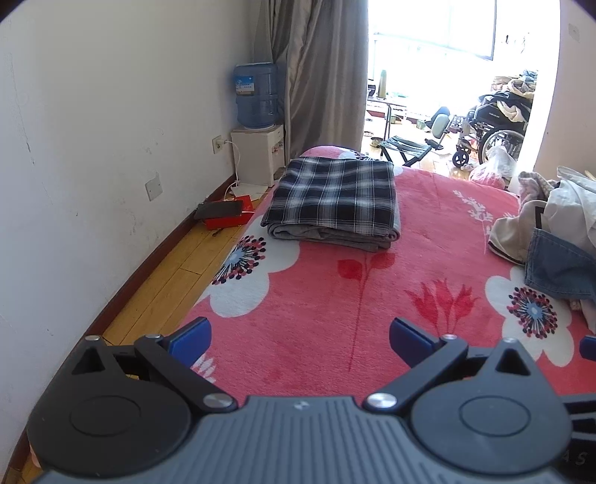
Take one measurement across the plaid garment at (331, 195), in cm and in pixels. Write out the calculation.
True size ≈ 24.1 cm
Opposite edges: (275, 190), (396, 201)
Apparent size = sqrt((396 - 275)^2 + (201 - 190)^2) = 121 px
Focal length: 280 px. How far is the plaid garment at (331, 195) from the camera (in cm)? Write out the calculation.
Distance = focal length * true size / apparent size = 280 * 24.1 / 121 = 55.8 cm
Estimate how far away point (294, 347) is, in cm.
36.1
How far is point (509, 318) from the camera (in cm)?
37.7
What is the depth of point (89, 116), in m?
0.645
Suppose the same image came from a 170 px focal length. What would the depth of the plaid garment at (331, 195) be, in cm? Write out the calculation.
Distance = focal length * true size / apparent size = 170 * 24.1 / 121 = 33.9 cm
